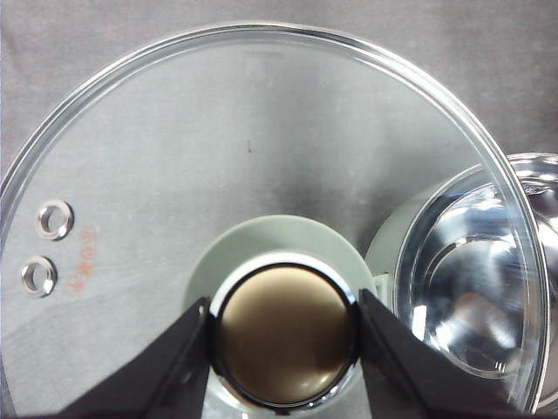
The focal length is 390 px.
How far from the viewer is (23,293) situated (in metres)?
0.434

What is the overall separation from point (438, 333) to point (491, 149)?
0.246m

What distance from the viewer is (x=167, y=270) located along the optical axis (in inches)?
17.37

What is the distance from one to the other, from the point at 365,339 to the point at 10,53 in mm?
591

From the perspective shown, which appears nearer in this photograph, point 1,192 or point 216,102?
point 1,192

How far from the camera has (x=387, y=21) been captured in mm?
509

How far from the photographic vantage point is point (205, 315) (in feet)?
0.359

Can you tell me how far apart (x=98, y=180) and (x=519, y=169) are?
1.419 feet

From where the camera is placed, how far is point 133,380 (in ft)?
0.263

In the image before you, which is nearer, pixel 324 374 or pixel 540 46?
pixel 324 374

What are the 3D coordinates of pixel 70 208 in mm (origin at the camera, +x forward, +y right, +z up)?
(456, -252, 1)

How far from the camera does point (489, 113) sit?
1.567 ft

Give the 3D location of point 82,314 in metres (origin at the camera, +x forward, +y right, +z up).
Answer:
(0.429, -0.224, -0.114)

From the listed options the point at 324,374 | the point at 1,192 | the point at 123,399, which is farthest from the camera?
the point at 1,192

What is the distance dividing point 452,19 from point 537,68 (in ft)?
0.399

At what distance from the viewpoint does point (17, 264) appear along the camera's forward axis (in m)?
0.441

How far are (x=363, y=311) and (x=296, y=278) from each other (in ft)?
0.072

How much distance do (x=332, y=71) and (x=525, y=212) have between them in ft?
1.213

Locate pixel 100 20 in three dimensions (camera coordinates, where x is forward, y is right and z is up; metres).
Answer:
(0.511, -0.243, 0.242)

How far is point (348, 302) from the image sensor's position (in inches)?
4.25

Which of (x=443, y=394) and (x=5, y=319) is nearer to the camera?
(x=443, y=394)

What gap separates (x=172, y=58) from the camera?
176mm

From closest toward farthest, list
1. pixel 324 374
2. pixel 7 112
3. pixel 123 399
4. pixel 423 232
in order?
pixel 123 399, pixel 324 374, pixel 423 232, pixel 7 112
